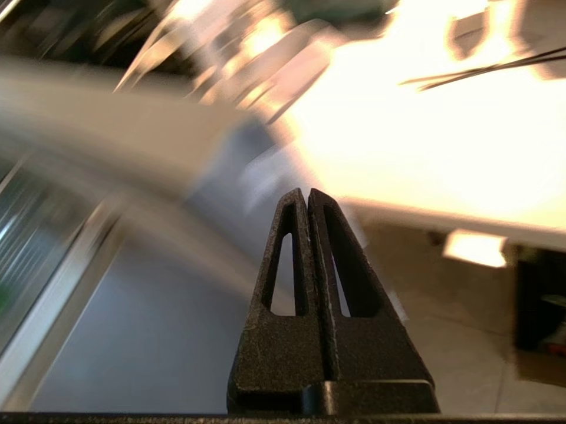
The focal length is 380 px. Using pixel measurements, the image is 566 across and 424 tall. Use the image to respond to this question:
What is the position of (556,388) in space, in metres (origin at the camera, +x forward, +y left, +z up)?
(1.036, -0.729, -0.472)

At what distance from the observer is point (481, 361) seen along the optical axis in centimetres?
113.2

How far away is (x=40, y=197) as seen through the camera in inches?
28.38

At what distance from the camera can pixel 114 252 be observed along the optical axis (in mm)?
793

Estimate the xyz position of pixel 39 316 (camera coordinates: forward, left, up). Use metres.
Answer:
(0.737, 0.477, -0.205)

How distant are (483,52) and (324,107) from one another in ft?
0.854

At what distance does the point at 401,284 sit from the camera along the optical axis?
132.7 cm

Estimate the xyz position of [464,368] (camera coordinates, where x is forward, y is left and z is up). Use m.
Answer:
(1.138, -0.532, -0.461)

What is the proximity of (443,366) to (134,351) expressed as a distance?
88.2 cm

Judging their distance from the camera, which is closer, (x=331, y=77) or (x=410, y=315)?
(x=331, y=77)

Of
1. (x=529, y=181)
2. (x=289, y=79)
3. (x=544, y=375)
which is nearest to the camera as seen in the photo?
(x=529, y=181)

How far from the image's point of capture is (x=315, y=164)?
608 mm

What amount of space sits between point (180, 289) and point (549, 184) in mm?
796

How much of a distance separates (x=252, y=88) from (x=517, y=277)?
976 millimetres

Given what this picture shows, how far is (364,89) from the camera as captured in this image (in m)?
0.655

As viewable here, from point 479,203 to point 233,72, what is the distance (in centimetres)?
50.8

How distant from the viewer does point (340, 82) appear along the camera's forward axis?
68.8 cm

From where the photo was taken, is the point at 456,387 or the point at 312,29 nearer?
the point at 312,29

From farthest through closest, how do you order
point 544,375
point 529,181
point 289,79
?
point 544,375
point 289,79
point 529,181

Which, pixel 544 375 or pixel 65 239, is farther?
pixel 544 375

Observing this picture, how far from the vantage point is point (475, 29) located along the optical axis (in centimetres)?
64.5

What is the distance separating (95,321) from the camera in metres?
0.774

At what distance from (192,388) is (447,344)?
0.770m
